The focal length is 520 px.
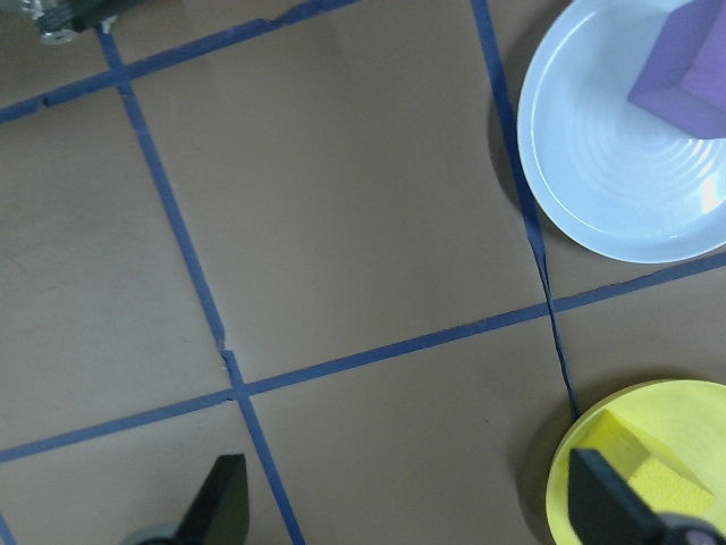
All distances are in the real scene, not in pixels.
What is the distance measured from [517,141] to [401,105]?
0.08 meters

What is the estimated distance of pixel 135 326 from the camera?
39.6cm

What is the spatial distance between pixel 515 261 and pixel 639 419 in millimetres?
154

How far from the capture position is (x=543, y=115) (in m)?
0.34

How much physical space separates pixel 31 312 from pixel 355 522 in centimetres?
30.2

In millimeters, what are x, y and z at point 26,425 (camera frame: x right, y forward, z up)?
(-273, 418, -123)

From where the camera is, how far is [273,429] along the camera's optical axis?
41.3 centimetres

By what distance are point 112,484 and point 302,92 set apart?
0.35 m

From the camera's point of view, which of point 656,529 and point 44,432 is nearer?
point 656,529

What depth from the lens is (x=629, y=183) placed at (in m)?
0.35

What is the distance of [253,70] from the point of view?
35.0 cm

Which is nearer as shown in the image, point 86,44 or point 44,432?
point 86,44

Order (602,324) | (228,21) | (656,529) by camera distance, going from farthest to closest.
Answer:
(602,324)
(228,21)
(656,529)

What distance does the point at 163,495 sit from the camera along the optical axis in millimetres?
430

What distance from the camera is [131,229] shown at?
1.241 ft

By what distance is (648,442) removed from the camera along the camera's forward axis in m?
0.36

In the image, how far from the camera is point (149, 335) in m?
0.40

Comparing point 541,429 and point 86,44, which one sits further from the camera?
point 541,429

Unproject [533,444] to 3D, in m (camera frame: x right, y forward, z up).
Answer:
(0.129, 0.408, -0.134)

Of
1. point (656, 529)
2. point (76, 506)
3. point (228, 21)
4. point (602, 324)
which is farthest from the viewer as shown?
point (76, 506)

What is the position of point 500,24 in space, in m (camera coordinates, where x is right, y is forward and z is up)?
(0.086, 0.338, 0.160)

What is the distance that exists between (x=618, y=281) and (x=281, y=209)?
0.25 metres
